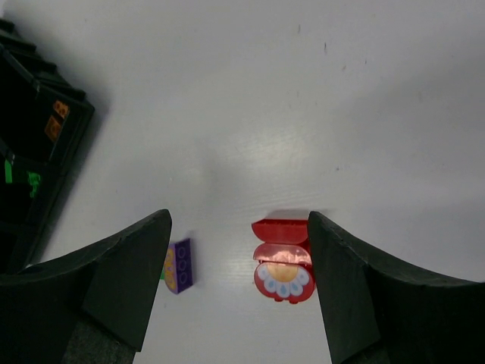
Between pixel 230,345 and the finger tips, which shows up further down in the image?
Pixel 230,345.

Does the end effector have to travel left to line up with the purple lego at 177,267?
Yep.

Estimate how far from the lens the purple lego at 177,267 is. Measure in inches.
14.2 inches.

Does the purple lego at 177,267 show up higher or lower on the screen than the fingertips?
Lower.

